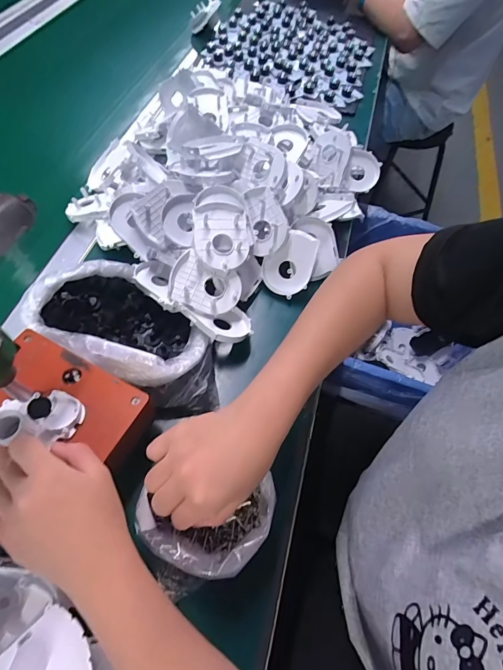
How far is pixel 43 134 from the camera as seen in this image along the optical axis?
3.349 ft

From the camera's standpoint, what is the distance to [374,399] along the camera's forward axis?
62.6 centimetres

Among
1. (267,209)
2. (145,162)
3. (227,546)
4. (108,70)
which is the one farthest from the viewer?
(108,70)

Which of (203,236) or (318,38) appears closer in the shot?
(203,236)

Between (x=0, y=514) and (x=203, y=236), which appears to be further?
(x=203, y=236)

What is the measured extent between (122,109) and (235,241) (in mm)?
854

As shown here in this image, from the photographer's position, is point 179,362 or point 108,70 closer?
point 179,362

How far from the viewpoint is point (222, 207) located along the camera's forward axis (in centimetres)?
44.0

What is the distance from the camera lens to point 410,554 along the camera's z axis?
29.5cm

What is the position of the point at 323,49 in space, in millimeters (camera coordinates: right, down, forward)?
(156, -618, 802)

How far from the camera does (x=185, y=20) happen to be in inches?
33.66

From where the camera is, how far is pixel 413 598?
261 mm

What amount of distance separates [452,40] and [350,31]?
21.9 cm

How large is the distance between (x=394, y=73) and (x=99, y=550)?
116.2cm

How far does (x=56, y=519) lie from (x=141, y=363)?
15.5cm

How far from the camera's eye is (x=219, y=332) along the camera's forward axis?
0.419 m

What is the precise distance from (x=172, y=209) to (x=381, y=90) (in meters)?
0.835

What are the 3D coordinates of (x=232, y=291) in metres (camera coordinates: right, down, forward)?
(-0.022, -0.051, 0.436)

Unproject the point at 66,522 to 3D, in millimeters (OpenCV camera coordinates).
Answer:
(-129, 130, 256)

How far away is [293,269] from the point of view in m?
0.486

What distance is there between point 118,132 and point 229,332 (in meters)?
0.953

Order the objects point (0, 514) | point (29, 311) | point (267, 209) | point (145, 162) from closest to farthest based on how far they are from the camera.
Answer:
point (0, 514), point (29, 311), point (267, 209), point (145, 162)

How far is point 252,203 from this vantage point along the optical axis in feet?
1.526
